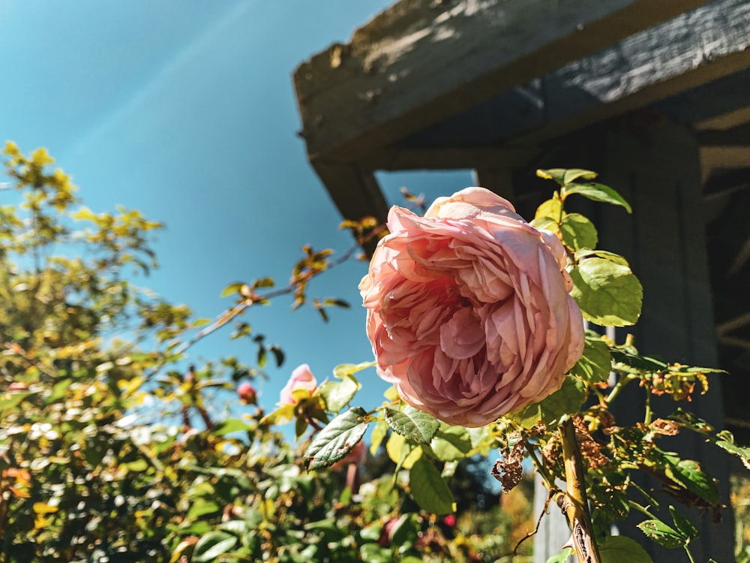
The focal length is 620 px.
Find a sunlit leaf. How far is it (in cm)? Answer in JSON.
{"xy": [607, 292], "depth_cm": 27.1}
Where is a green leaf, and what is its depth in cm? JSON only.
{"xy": [553, 405], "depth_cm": 25.8}
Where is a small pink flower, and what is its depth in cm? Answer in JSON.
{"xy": [472, 309], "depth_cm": 25.8}
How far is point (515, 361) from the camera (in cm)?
22.7
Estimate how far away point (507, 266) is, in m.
0.229
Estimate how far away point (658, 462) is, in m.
0.293
